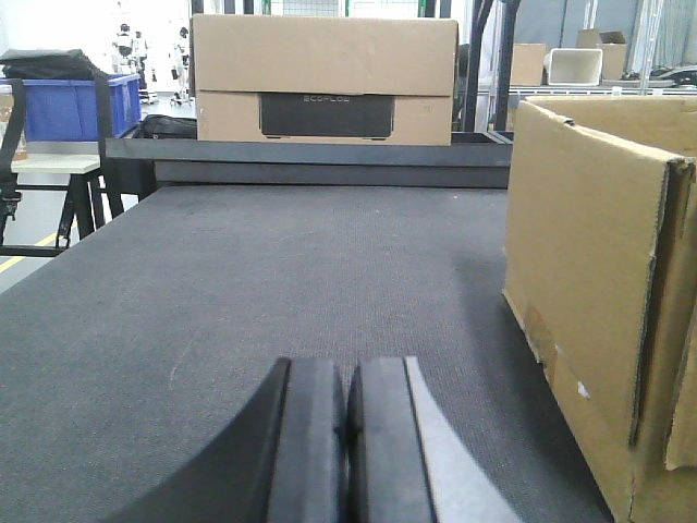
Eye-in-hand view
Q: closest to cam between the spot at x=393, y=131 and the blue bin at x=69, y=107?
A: the spot at x=393, y=131
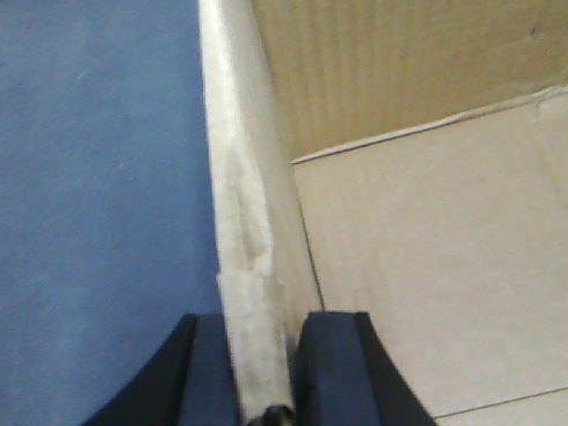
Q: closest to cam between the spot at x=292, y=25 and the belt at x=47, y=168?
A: the spot at x=292, y=25
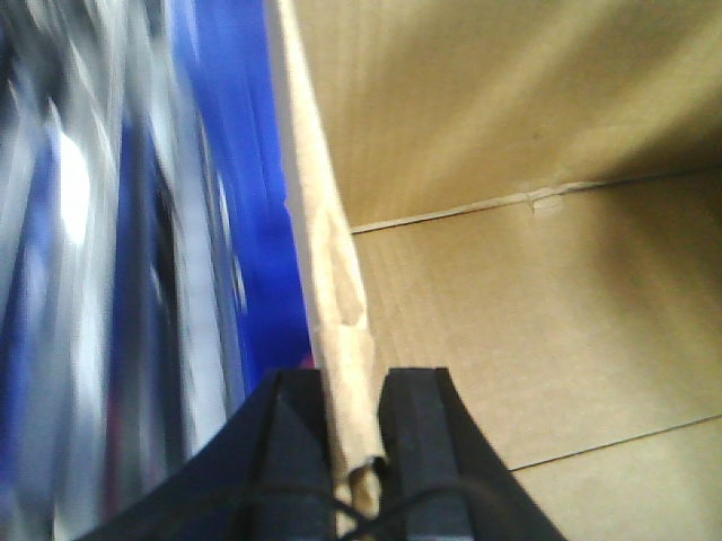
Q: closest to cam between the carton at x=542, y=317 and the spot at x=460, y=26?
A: the spot at x=460, y=26
